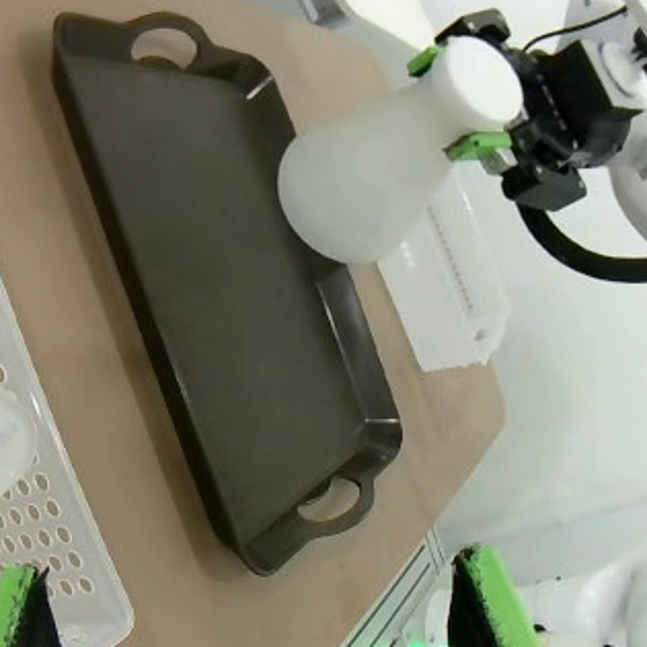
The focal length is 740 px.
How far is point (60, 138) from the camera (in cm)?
45.1
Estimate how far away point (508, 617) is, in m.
0.12
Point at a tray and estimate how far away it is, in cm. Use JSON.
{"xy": [253, 323], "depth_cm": 56.2}
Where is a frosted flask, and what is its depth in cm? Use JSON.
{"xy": [358, 175], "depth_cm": 44.3}
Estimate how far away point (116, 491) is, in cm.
41.1
